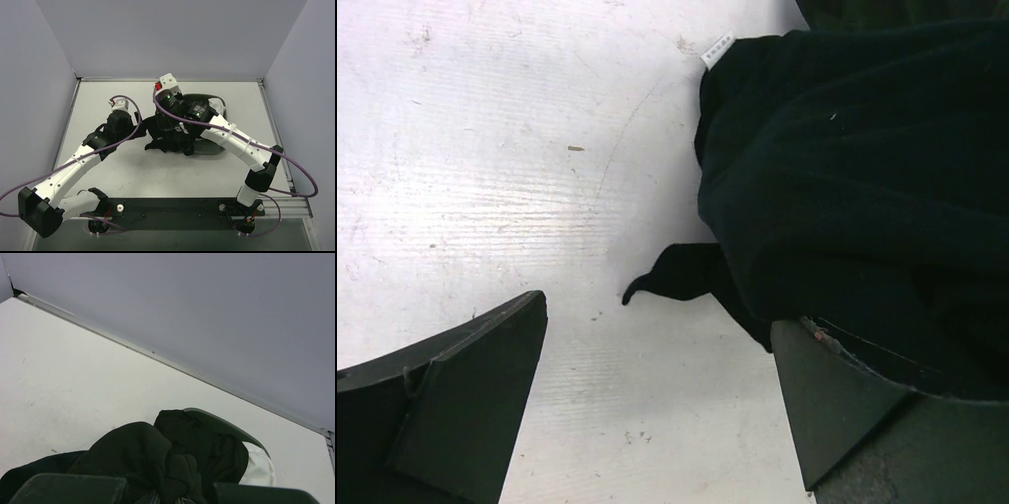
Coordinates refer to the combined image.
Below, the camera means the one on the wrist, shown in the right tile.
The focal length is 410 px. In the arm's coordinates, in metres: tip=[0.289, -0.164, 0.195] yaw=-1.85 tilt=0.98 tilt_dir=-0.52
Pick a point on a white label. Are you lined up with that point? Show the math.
White label: at (717, 50)
Going straight down, the gripper lands at: (590, 290)
Error right in the image ≈ 0.102 m
Error up in the image ≈ 0.205 m
Image right, in the arm's axes = (cos(yaw), sin(yaw)) = (cos(-1.85), sin(-1.85)) = (-0.276, -0.961)
Image up, in the arm's axes = (-sin(yaw), cos(yaw)) = (0.961, -0.276)
Move = error right · image right + error up · image up = 0.102 · (-0.276, -0.961) + 0.205 · (0.961, -0.276) = (0.169, -0.155) m
Goal = tip + move = (0.289, -0.164) + (0.169, -0.155) = (0.458, -0.319) m
Length of the move = √(0.169² + (-0.155)²) = 0.229 m
Lined up (within 0.02 m)? 0.229 ≥ 0.02, so no
